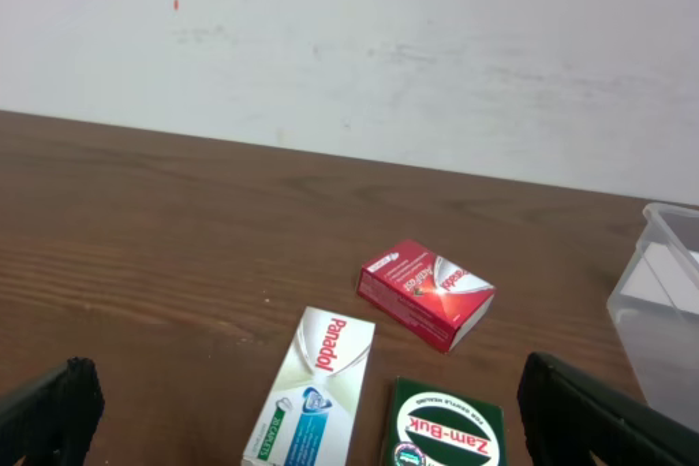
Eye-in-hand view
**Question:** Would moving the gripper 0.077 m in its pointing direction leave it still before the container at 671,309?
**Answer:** yes

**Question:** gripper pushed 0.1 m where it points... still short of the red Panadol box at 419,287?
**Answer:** yes

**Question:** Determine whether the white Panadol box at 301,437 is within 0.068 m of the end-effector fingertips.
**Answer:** no

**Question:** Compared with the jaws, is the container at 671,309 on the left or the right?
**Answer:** right

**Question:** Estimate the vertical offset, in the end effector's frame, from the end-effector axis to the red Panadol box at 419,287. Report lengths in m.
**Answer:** down by 0.125 m

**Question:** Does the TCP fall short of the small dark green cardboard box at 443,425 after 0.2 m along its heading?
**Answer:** no

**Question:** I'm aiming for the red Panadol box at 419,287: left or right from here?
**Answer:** right

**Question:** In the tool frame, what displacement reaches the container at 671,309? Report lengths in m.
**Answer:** right by 0.254 m, then down by 0.114 m, then forward by 0.172 m

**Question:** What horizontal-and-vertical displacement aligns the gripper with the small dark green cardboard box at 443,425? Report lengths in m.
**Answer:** right by 0.082 m, then down by 0.141 m

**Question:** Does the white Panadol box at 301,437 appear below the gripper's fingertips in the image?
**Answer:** yes

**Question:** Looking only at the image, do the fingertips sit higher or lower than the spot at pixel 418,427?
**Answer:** higher

